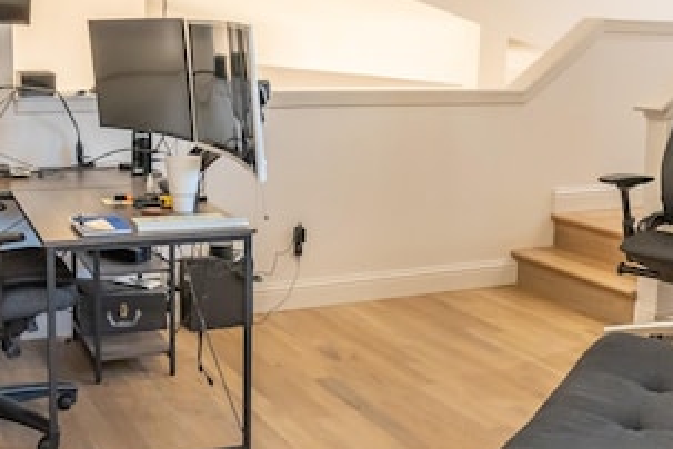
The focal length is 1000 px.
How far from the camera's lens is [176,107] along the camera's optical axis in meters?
3.42

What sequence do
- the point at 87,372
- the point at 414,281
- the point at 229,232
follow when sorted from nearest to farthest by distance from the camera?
1. the point at 229,232
2. the point at 87,372
3. the point at 414,281

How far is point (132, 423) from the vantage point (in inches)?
134

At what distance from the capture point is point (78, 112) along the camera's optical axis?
4142mm

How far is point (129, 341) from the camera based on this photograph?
3937mm

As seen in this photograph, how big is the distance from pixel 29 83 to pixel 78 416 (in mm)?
1432

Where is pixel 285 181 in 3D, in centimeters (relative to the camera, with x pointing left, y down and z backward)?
(24, -20, -464)

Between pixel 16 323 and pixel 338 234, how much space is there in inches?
78.4

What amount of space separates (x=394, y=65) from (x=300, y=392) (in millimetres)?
3618

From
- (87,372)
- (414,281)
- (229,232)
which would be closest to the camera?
(229,232)

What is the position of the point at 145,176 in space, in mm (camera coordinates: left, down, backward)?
(736, -185, -3849)

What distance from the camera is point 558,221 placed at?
5.28m

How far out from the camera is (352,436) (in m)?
3.32

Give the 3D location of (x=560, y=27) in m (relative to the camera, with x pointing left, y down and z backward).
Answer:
(-1.35, -1.18, -6.01)

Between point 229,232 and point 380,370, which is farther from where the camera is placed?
point 380,370

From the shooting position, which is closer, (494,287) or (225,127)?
(225,127)

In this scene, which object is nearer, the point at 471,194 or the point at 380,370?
the point at 380,370

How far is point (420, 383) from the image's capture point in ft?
12.5

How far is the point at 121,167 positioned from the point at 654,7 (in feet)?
12.7

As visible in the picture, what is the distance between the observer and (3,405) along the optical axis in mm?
3220

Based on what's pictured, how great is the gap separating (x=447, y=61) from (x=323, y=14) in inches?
38.3

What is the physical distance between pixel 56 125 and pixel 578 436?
268 centimetres

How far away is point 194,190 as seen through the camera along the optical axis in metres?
3.12
